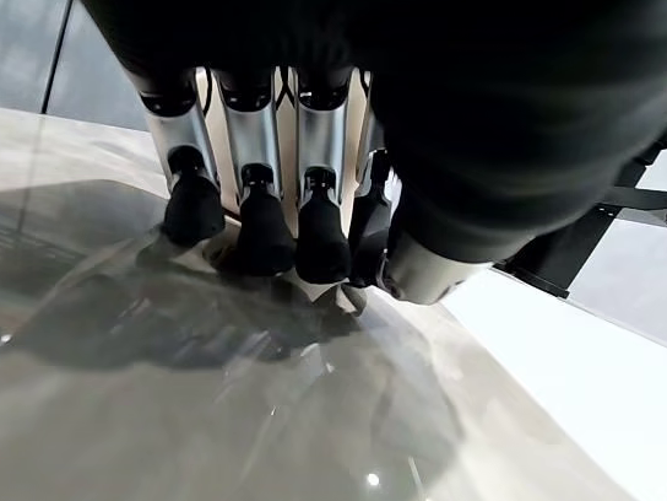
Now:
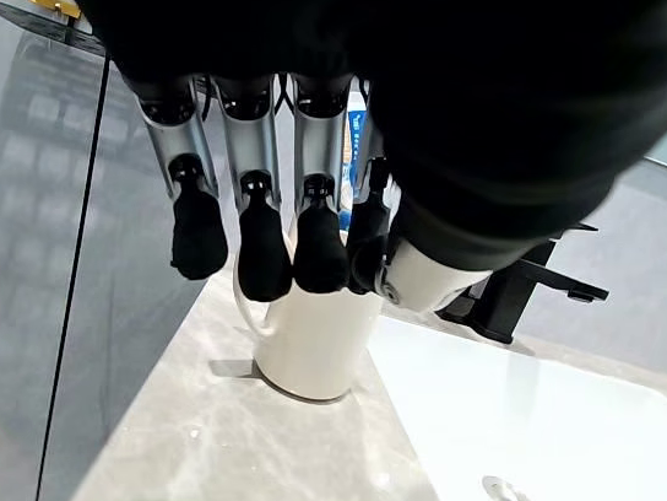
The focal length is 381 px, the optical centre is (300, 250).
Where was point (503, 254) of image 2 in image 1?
on the gripper
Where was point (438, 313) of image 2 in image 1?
hidden
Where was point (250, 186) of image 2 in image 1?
moved
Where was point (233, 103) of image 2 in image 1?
on the gripper
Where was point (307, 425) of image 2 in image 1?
hidden
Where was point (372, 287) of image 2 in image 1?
on the gripper
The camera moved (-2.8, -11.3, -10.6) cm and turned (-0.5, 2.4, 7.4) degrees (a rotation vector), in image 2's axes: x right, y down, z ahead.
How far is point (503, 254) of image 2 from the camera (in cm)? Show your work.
Same point in image 1: it moves with the camera, so can't triangulate
Estimated depth ≈ 7.1 cm
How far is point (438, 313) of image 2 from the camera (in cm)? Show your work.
Same point in image 1: hidden, so can't triangulate
Estimated depth ≈ 55.9 cm
